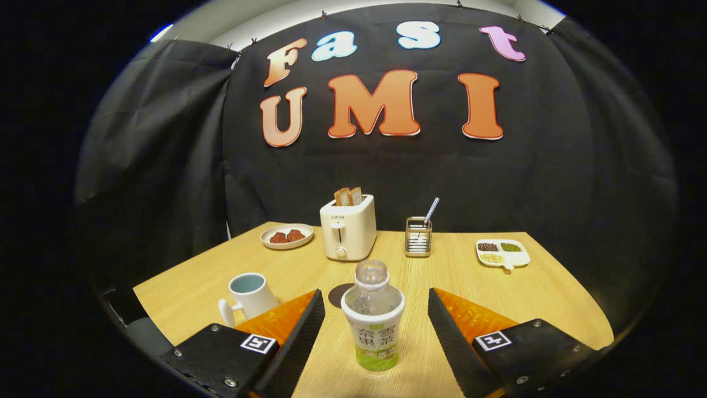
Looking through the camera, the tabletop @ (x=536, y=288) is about 0.29 meters away.
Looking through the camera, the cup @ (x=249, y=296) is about 0.28 meters away.
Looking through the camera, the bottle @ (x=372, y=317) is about 0.15 meters away.
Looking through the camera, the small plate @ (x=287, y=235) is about 0.70 meters away.
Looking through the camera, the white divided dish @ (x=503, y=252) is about 0.45 meters away.
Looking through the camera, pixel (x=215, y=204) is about 1.00 meters away.
